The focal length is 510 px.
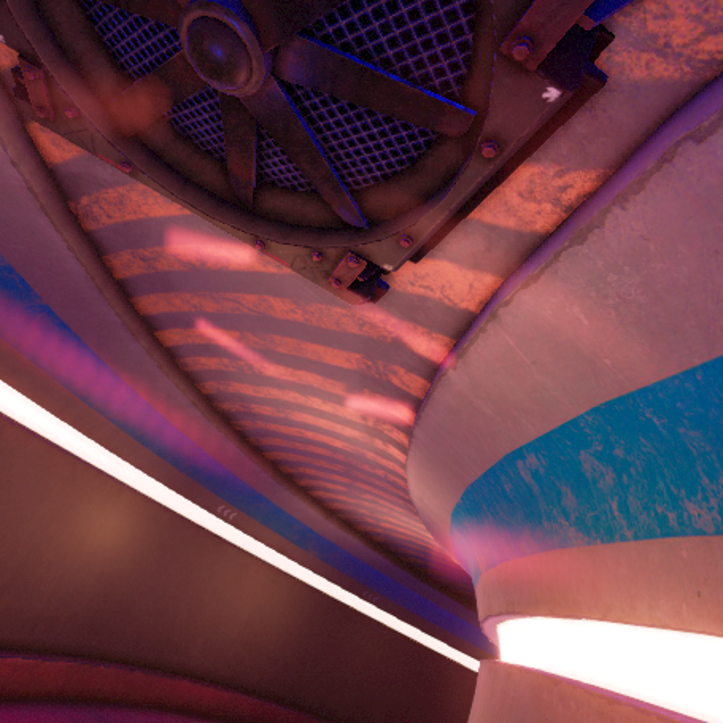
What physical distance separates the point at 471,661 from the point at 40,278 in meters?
40.8

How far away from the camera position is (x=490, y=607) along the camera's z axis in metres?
11.8

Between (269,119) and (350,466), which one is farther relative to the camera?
(350,466)

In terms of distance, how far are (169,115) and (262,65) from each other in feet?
8.13

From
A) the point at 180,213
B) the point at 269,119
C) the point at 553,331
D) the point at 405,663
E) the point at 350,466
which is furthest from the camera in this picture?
the point at 405,663

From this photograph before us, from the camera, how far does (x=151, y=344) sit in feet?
47.2

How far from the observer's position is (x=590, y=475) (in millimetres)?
7094

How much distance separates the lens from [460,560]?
18033mm

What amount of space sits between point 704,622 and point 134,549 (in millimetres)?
21223

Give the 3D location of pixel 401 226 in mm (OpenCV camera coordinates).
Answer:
(418, -1529, 5745)

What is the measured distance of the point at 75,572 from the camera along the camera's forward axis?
61.0ft

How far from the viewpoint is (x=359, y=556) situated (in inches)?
1282

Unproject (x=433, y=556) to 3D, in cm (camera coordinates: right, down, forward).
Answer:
(396, 1133, 3080)

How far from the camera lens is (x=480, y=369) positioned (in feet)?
25.1

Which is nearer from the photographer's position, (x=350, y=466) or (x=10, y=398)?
(x=10, y=398)

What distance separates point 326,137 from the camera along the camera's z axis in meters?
5.69

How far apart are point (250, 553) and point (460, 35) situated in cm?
2829

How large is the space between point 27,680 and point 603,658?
18952 mm

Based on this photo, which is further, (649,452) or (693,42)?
(649,452)

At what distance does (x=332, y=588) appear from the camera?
1331 inches

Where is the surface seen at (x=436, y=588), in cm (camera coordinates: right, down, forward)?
(472, 1503, 3525)

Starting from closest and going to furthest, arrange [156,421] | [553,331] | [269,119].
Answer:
[269,119]
[553,331]
[156,421]

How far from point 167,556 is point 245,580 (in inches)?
246
